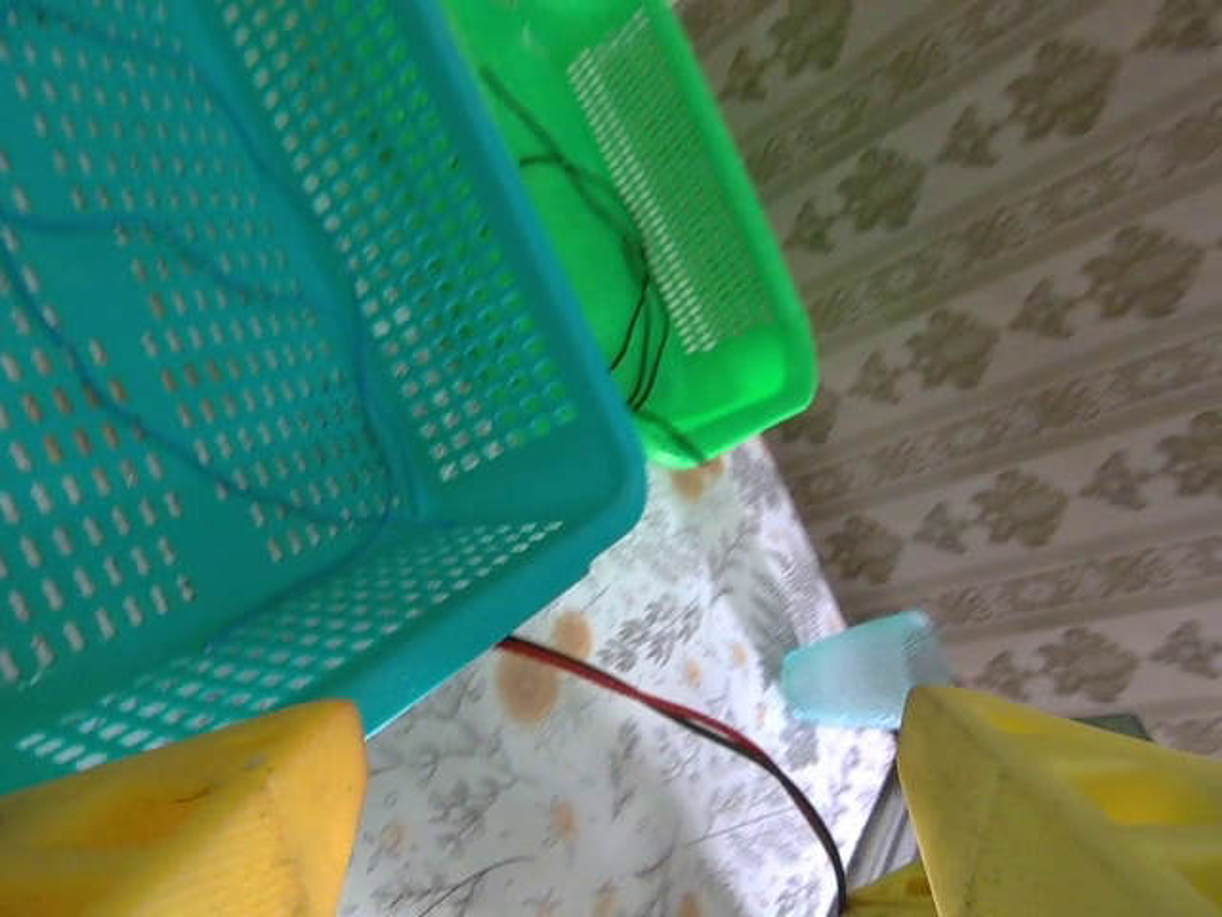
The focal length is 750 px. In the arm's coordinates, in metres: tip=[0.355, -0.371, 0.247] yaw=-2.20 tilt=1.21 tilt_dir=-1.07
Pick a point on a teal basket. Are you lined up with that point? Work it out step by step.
Teal basket: pixel (319, 440)
Going straight down, the gripper lands at: (82, 842)
Offset right in the image ≈ 0.038 m
Offset up in the image ≈ 0.157 m
Image right, in the arm's axes = (cos(yaw), sin(yaw)) = (cos(-2.20), sin(-2.20)) = (-0.589, -0.808)
Image up, in the arm's axes = (-sin(yaw), cos(yaw)) = (0.808, -0.589)
Move = offset right · image right + offset up · image up = 0.038 · (-0.589, -0.808) + 0.157 · (0.808, -0.589) = (0.104, -0.123) m
Target = tip + move = (0.355, -0.371) + (0.104, -0.123) = (0.459, -0.494) m
Length of the move = √(0.104² + (-0.123)²) = 0.161 m
Lined up (within 0.02 m)? 0.161 ≥ 0.02, so no
